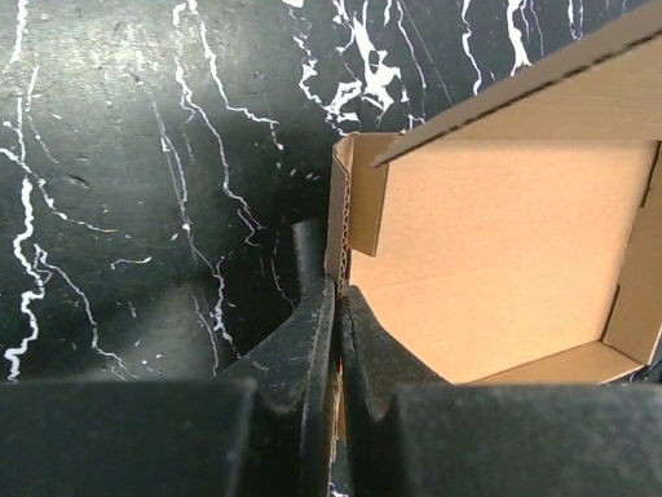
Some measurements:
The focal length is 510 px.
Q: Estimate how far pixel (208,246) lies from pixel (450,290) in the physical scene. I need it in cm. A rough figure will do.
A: 10 centimetres.
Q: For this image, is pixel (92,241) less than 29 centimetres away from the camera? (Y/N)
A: Y.
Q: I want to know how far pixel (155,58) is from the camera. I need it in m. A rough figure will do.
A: 0.17 metres.
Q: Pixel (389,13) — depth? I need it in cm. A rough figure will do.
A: 22 centimetres.
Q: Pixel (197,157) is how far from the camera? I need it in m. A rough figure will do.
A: 0.18 metres.
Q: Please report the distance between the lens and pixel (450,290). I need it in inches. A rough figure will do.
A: 9 inches.
